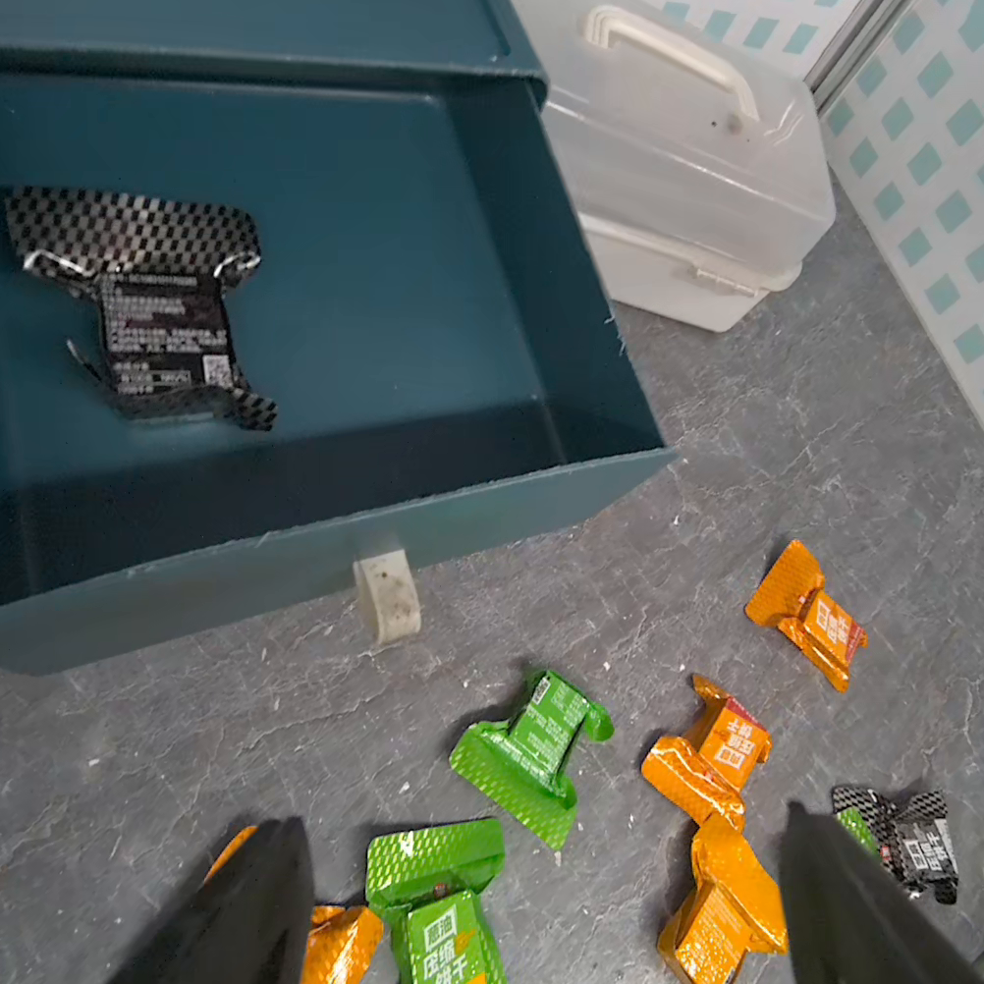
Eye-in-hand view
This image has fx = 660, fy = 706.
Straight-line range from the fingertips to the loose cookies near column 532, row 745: twenty-six centimetres.
